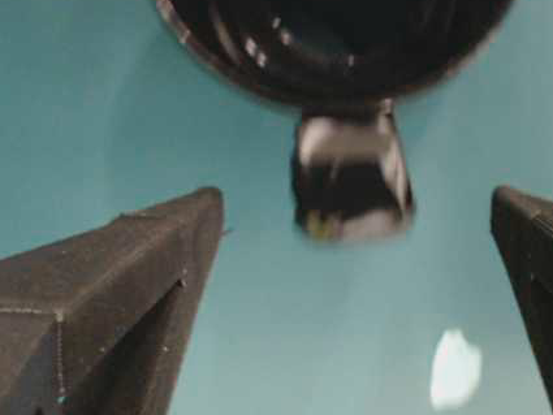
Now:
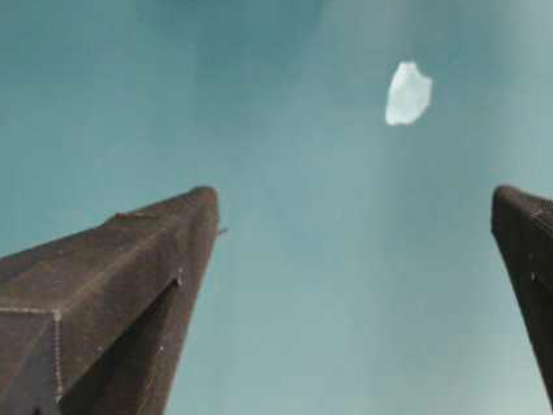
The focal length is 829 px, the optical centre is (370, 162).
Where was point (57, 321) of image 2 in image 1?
on the gripper
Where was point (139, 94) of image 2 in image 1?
hidden
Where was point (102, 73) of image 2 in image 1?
hidden
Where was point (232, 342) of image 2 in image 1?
out of view
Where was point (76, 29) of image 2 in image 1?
hidden
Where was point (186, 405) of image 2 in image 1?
out of view
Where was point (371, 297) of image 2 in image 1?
out of view
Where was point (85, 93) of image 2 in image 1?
hidden
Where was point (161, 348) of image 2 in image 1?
on the gripper
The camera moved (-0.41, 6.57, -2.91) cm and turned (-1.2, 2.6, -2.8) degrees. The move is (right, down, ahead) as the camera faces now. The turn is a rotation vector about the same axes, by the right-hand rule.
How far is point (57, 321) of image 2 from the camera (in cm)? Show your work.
Match in image 1: it moves with the camera, so can't triangulate
Depth by eye: about 9.2 cm
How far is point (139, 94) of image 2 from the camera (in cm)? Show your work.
Match in image 1: hidden, so can't triangulate
Depth by eye: about 24.3 cm
